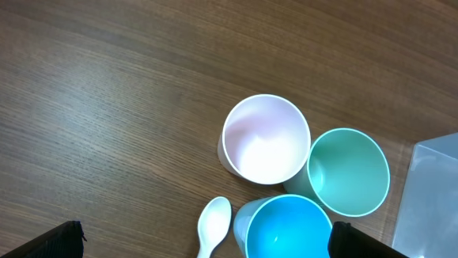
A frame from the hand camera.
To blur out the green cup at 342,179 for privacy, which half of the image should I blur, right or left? Right
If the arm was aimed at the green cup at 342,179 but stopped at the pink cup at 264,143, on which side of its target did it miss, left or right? Left
